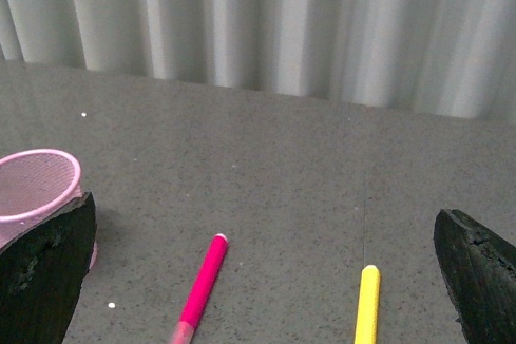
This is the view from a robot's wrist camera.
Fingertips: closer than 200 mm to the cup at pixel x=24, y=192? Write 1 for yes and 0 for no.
0
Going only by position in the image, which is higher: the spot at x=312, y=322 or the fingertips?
the fingertips
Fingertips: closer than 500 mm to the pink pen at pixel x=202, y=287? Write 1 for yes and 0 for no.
1
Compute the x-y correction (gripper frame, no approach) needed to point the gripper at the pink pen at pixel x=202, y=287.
left 34 mm, down 231 mm
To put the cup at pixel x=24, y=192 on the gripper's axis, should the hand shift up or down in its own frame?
down
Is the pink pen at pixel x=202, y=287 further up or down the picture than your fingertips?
down
